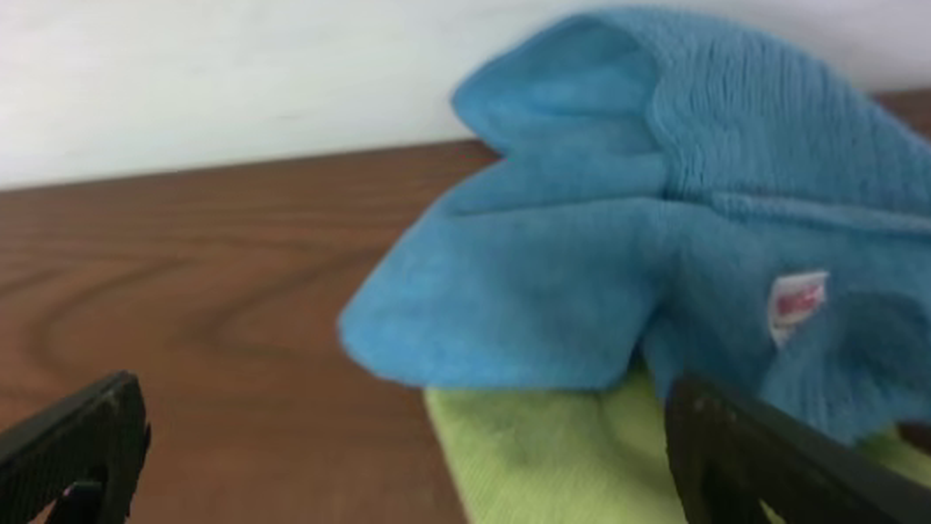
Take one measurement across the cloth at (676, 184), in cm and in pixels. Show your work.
Actual size ~ 14.4 cm
Endpoints: (651, 374), (699, 16)
Size in pixels = sqrt((699 - 651)**2 + (374 - 16)**2) = 361 px
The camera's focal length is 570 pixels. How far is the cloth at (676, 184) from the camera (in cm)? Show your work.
Depth = focal length * actual size / size in pixels = 570 * 14.4 / 361 = 22.7 cm
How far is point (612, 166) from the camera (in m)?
0.243
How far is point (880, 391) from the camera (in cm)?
16.7
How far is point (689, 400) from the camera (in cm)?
8.8
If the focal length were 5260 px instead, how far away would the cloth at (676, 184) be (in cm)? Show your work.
Depth = focal length * actual size / size in pixels = 5260 * 14.4 / 361 = 209.8 cm
